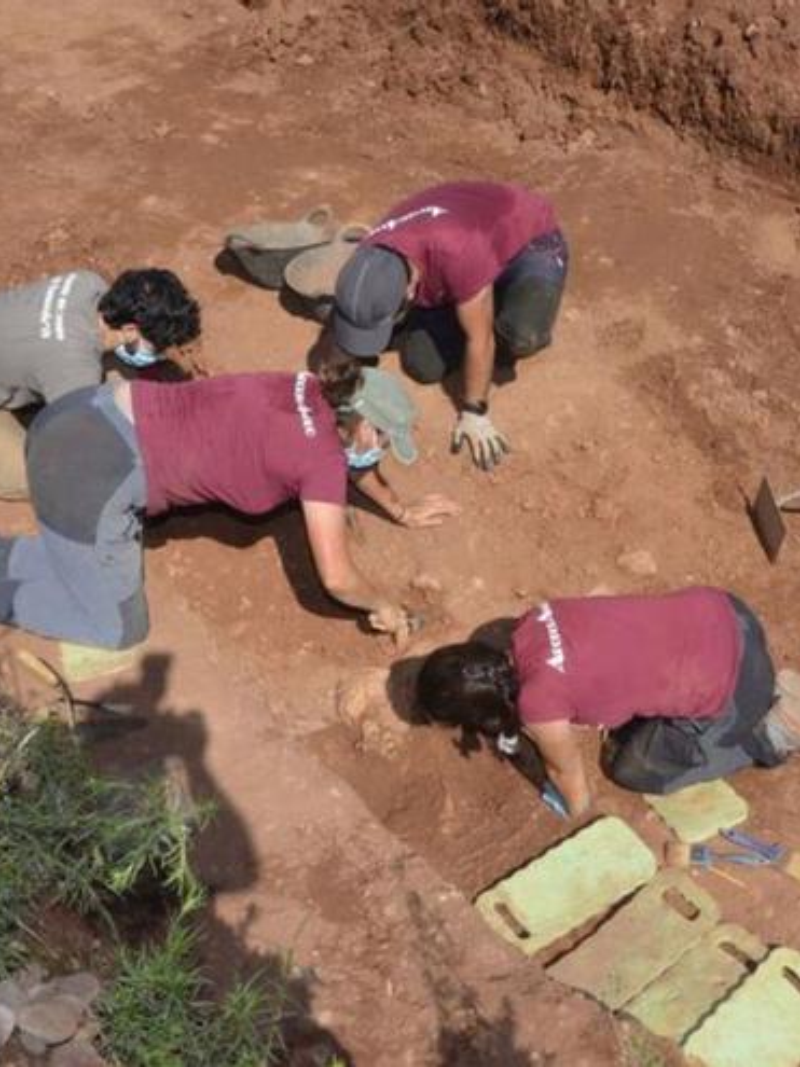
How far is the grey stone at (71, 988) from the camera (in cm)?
328.7
